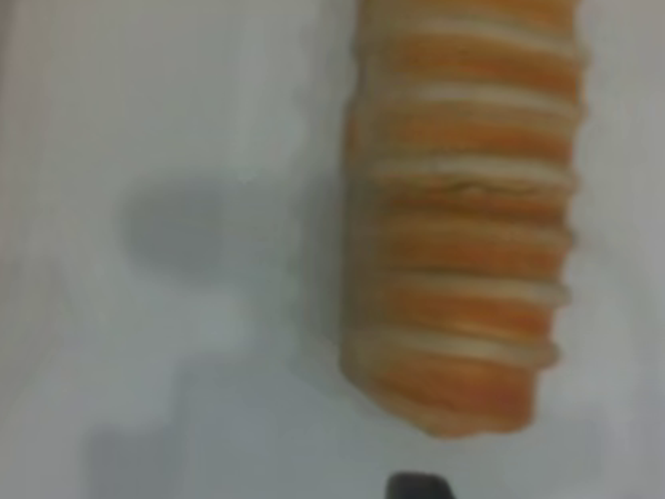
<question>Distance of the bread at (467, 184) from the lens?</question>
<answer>253 millimetres.</answer>
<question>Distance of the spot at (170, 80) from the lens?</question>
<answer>279 millimetres.</answer>
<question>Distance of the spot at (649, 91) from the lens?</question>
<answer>313 millimetres.</answer>
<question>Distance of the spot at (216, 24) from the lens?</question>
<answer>283 millimetres.</answer>
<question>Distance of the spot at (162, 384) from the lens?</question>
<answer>272 millimetres.</answer>
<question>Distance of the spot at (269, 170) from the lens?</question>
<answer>284 millimetres.</answer>
